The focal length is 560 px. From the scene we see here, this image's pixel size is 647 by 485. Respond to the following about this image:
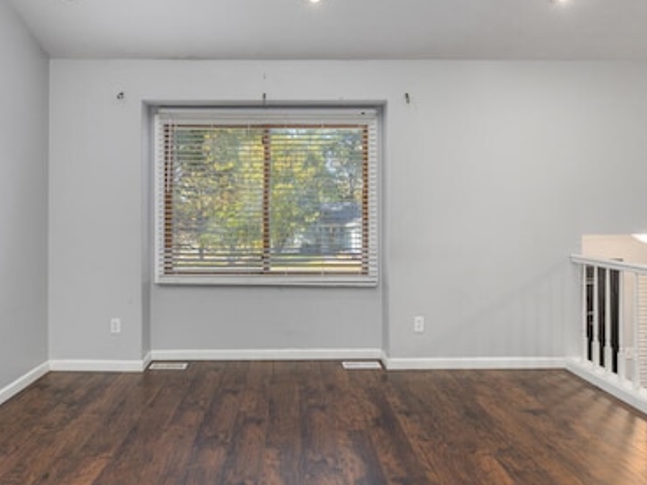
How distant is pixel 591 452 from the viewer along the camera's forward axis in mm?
2837

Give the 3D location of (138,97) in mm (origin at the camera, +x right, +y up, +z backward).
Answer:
(-1368, 1071, -3982)

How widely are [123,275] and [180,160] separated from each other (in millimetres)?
963

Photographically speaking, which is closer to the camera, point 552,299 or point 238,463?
point 238,463

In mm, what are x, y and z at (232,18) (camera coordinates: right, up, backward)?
(-592, 1464, -3521)

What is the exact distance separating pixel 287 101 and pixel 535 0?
1.77m

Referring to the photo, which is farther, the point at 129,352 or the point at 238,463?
the point at 129,352

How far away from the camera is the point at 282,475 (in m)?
2.51

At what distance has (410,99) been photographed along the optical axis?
162 inches

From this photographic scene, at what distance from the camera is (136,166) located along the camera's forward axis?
157 inches

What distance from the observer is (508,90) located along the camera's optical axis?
414cm

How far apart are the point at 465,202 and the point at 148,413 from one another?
2.59 metres

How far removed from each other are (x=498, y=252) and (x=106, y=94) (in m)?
3.11

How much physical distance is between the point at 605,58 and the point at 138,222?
3.61 meters

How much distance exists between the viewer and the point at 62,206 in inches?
156

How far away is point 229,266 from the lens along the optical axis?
432 cm

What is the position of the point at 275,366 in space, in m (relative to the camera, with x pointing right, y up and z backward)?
(-0.36, -0.90, -4.18)

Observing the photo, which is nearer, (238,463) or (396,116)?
(238,463)

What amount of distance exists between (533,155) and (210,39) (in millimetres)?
2491

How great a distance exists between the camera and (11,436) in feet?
9.44

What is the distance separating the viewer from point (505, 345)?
4.27 meters
